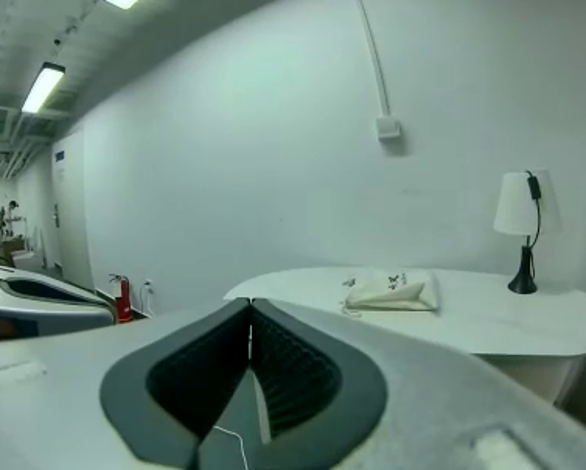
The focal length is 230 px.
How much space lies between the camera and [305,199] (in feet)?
3.553

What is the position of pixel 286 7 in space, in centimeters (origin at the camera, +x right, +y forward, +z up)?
(1.3, 86.8, 116.5)

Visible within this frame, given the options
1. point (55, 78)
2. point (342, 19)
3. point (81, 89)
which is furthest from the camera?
point (81, 89)

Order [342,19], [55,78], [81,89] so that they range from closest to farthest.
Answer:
1. [342,19]
2. [55,78]
3. [81,89]

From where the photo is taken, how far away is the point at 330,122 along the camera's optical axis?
95.7 centimetres

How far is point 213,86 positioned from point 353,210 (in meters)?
1.046

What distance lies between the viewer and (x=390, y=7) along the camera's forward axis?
717mm

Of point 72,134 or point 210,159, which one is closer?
point 210,159

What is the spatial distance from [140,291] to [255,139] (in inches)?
64.95

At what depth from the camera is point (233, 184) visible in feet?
3.968

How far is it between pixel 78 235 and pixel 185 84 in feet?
7.867

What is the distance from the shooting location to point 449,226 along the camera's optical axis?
876 millimetres

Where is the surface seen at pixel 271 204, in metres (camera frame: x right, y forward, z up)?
(-0.107, 1.153, 0.149)

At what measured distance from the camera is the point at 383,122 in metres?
0.841

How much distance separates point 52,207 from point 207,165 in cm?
336.7

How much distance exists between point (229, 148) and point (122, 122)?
1.278 metres

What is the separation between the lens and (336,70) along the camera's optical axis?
2.912ft

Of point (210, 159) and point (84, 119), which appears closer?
point (210, 159)

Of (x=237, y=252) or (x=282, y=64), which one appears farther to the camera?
(x=237, y=252)

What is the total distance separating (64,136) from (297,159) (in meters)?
3.466

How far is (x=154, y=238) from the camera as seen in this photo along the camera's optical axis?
157.4 centimetres

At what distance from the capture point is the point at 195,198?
133.7cm

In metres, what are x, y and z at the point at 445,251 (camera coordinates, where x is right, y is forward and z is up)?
(0.615, 0.903, -0.084)
